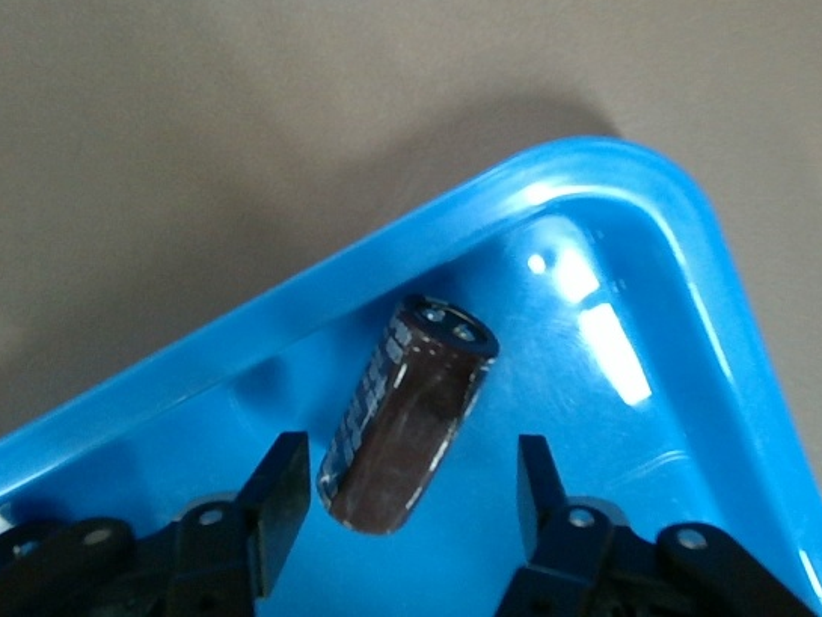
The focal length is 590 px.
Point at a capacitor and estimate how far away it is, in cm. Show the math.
Pixel: (406, 414)
Edges: (348, 527), (458, 307)
Size in the image = √((458 − 348)² + (527 − 307)²) = 246 px
Real size ≈ 6.4 cm
Depth = focal length × real size / size in the image = 590 × 6.4 / 246 = 15.3 cm
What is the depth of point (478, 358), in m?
0.138
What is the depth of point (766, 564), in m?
0.190
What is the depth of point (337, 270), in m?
0.129
